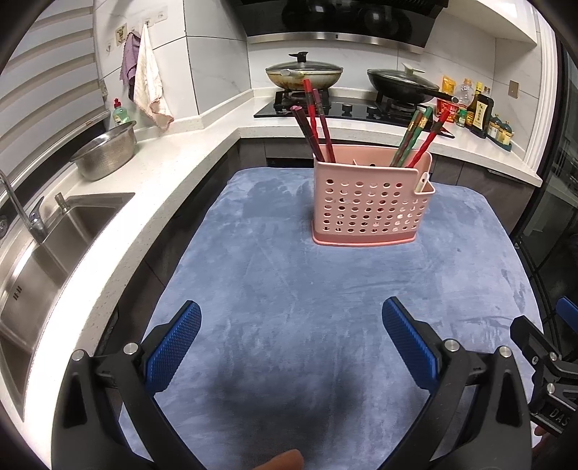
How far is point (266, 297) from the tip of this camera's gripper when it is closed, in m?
0.178

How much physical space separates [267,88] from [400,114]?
2.350ft

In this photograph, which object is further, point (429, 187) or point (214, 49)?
point (214, 49)

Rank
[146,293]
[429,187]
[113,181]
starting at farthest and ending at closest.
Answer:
[113,181], [146,293], [429,187]

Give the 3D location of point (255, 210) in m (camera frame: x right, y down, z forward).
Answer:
(-0.065, -0.046, 0.426)

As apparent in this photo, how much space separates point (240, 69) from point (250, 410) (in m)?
1.239

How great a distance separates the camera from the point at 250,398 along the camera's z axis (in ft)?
0.660

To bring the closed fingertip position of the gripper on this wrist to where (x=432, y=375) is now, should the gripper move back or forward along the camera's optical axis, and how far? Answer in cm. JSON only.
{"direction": "back", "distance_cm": 7.5}

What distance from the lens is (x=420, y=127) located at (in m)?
0.250

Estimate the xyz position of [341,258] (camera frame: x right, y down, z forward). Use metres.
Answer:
(0.080, 0.037, 0.337)

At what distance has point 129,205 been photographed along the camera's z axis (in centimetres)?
37.2

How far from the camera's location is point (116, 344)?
0.794ft

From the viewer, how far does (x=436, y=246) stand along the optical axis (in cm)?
33.8

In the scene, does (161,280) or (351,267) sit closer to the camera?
(351,267)

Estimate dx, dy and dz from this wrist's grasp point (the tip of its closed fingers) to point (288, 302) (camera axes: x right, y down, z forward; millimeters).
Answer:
(-2, 56, 160)

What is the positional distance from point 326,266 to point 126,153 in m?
0.691

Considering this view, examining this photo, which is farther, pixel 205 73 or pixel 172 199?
pixel 205 73

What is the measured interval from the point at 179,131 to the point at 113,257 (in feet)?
1.927

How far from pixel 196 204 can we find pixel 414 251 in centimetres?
47.1

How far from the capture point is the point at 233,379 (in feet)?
0.715

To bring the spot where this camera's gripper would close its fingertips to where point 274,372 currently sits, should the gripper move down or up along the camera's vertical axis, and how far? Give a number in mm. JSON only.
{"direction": "down", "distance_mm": 127}

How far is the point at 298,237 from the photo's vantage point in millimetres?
372

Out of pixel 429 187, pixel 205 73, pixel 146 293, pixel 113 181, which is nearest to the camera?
pixel 429 187

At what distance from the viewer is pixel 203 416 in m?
0.181

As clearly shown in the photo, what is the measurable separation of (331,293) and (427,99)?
887 mm

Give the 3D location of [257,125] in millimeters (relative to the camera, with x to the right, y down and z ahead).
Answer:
(-105, -352, 650)

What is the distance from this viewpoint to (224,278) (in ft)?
1.054
